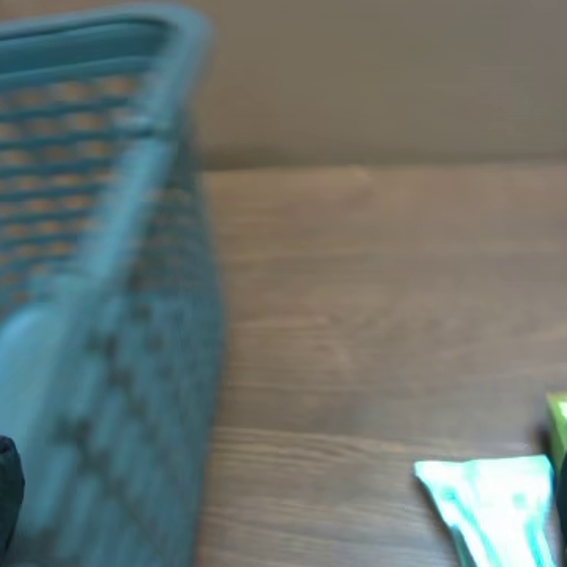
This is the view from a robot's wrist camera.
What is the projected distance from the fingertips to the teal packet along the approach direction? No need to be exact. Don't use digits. Seventeen centimetres
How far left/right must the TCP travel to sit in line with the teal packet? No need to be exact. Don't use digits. Right fourteen centimetres
